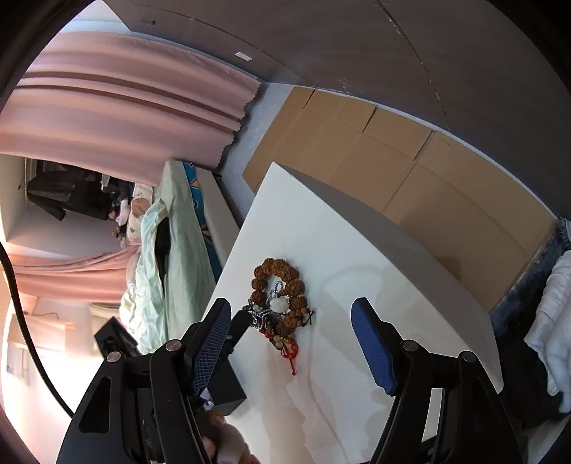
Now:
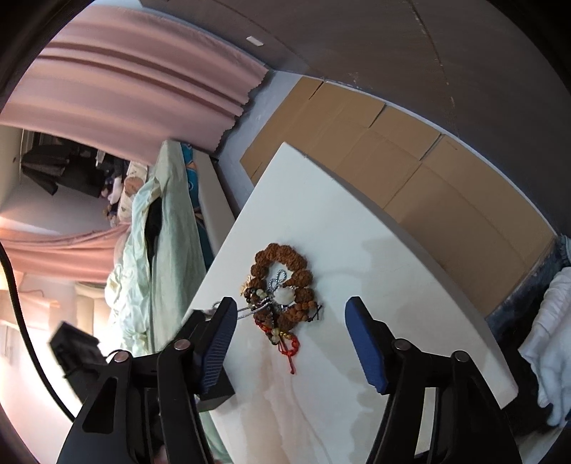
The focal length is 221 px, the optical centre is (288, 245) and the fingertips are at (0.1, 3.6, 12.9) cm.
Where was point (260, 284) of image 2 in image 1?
[261, 296]
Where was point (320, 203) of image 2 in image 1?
[307, 218]
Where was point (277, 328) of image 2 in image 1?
[277, 334]
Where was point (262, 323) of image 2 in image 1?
[265, 331]
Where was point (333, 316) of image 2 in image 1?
[325, 320]
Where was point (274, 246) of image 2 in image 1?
[270, 260]
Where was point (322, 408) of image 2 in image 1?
[322, 405]
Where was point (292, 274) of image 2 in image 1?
[286, 285]
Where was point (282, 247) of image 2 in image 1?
[276, 261]
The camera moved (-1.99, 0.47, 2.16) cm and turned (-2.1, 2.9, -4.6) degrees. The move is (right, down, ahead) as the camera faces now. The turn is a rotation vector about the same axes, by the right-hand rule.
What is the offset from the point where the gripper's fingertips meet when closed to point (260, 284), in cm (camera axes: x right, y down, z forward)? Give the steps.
Same point in image 1: (261, 296)
Lens distortion: small
With the camera's turn undone = (261, 296) rotated by (2.1, -2.9, 4.6) degrees = (246, 285)
Parallax in x = 246 - 260 = -14 px
Pixels from centre = 246 - 288 = -42 px
Depth = (focal length · move right - pixels from centre · move ahead) / parallax = (221 · (-1.99) - (-42) · 2.16) / (-14) = (-439.79 - (-90.72)) / (-14) = -349.07 / (-14) = 24.9 cm
Right of the camera = (x - centre x) · depth / focal length = (260 - 288) · 24.9 / 221 = -3.2 cm
Down from the camera = (y - centre y) · depth / focal length = (284 - 245) · 24.9 / 221 = 4.4 cm
From the fingertips = (right, down, depth) - fingertips = (-3.2, 4.4, 24.9) - (0.1, 3.6, 12.9) = (-3.3, 0.8, 12.0) cm
If I closed now, would that point be between the fingertips? no
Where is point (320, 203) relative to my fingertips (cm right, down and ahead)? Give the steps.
Same point in image 1: (307, 218)
Lens distortion: small
With the camera's turn undone = (307, 218) rotated by (2.1, -2.9, 4.6) degrees = (298, 211)
Parallax in x = 298 - 320 = -22 px
Pixels from centre = 298 - 288 = 10 px
Depth = (focal length · move right - pixels from centre · move ahead) / parallax = (221 · (-1.99) - 10 · 2.16) / (-22) = (-439.79 - 21.6) / (-22) = -461.39 / (-22) = 21.0 cm
Right of the camera = (x - centre x) · depth / focal length = (320 - 288) · 21.0 / 221 = 3.0 cm
Down from the camera = (y - centre y) · depth / focal length = (203 - 245) · 21.0 / 221 = -4.0 cm
From the fingertips = (right, down, depth) - fingertips = (3.0, -4.0, 21.0) - (0.1, 3.6, 12.9) = (2.9, -7.6, 8.1) cm
If I closed now, would that point be between the fingertips? no
